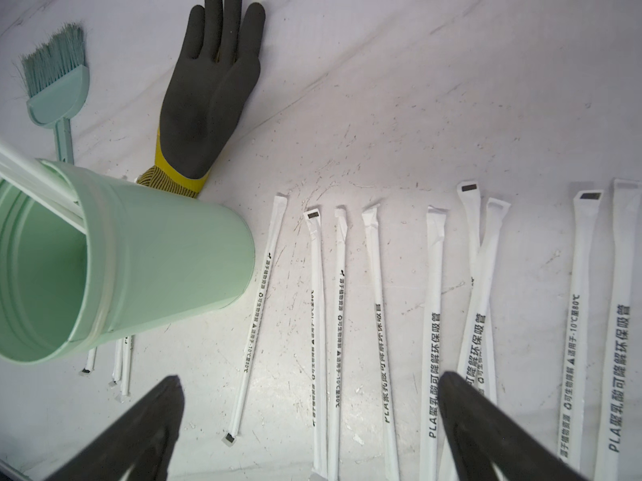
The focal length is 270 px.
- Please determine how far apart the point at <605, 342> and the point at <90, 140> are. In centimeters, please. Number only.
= 56
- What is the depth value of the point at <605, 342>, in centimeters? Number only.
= 20
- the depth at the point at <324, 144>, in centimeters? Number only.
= 26
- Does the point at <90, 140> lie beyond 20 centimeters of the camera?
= yes
